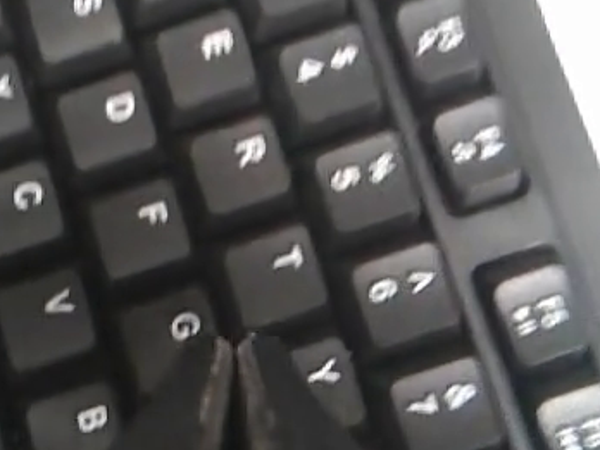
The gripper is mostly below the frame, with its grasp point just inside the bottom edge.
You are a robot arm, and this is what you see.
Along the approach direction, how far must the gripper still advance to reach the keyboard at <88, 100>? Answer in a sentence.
In the gripper's forward direction, the gap from the tips to the keyboard at <88, 100> measures 41 mm.
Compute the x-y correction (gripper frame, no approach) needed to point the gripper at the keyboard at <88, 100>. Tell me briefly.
Shift 24 mm to the left and 39 mm up.
